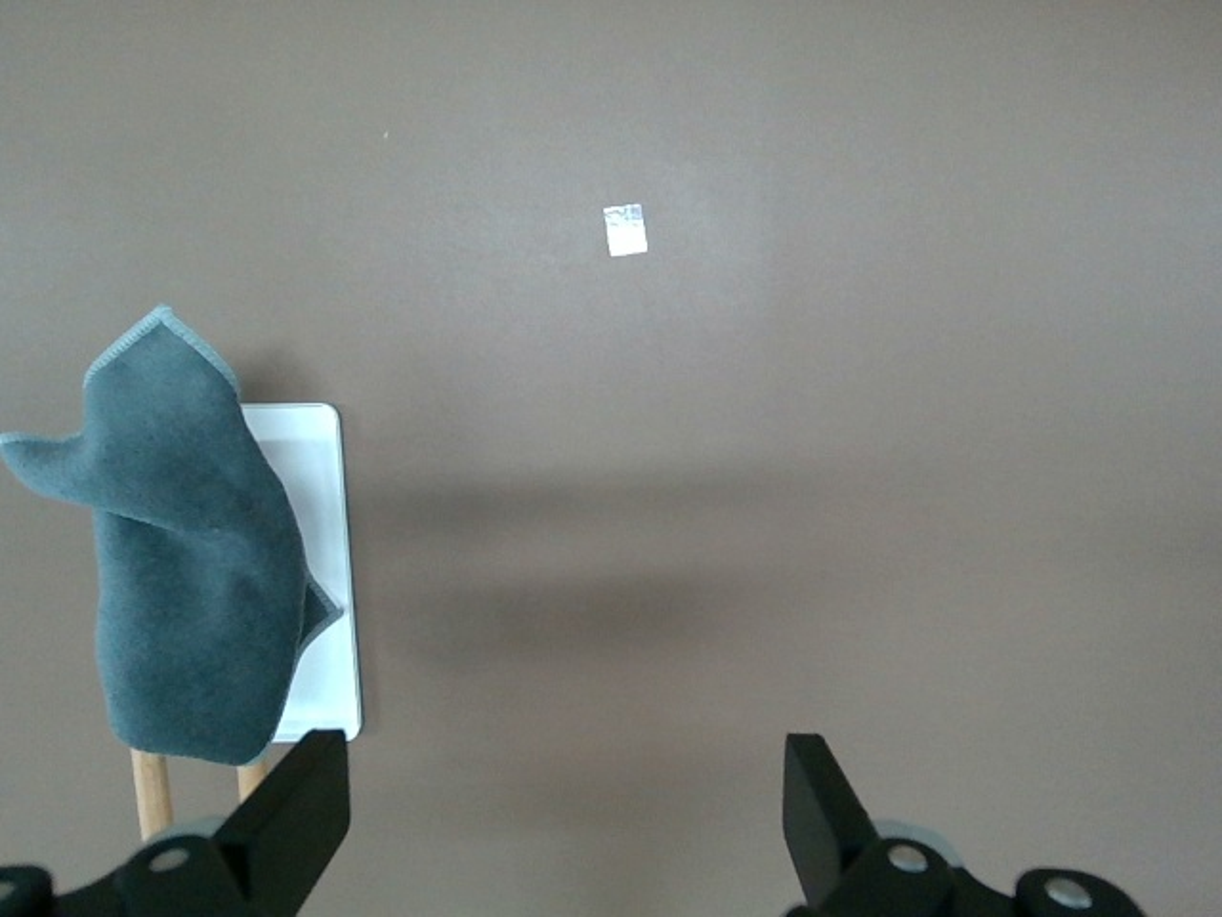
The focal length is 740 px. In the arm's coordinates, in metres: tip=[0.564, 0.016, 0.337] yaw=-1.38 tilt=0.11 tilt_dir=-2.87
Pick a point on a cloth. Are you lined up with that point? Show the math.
Cloth: pixel (193, 554)
Where the gripper would land: (597, 461)
Gap right in the image ~ -0.188 m
Gap up in the image ~ -0.013 m
Image right, in the arm's axes = (cos(yaw), sin(yaw)) = (cos(-1.38), sin(-1.38)) = (0.190, -0.982)
Image up, in the arm's axes = (-sin(yaw), cos(yaw)) = (0.982, 0.190)
Move = gap right * image right + gap up * image up = -0.188 * (0.190, -0.982) + (-0.013) * (0.982, 0.190) = (-0.048, 0.182) m
Goal = tip + move = (0.564, 0.016) + (-0.048, 0.182) = (0.516, 0.198) m
Distance to move = sqrt((-0.048)**2 + 0.182**2) = 0.188 m
Lined up (within 0.02 m)? 0.188 >= 0.02, so no
